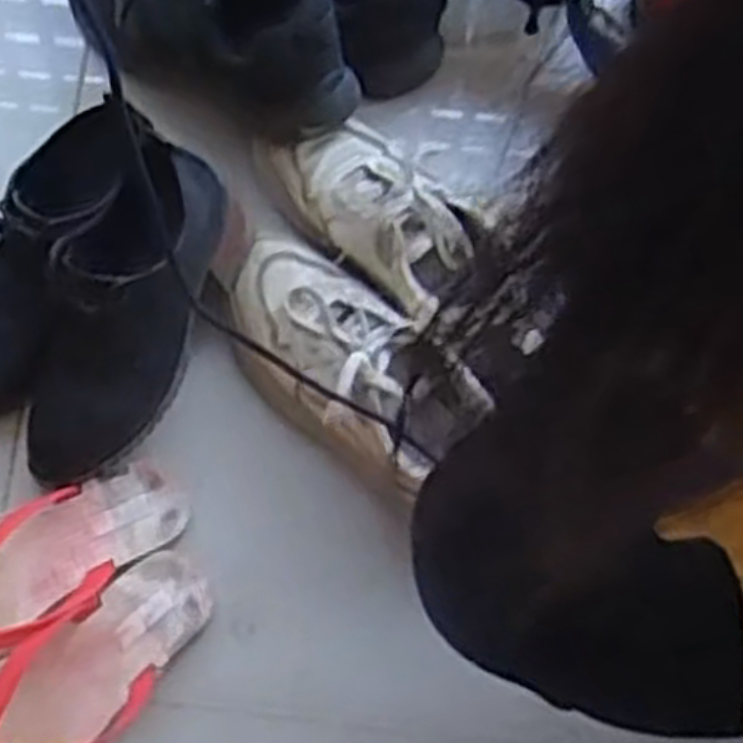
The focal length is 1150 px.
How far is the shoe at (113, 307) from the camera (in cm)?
79.0
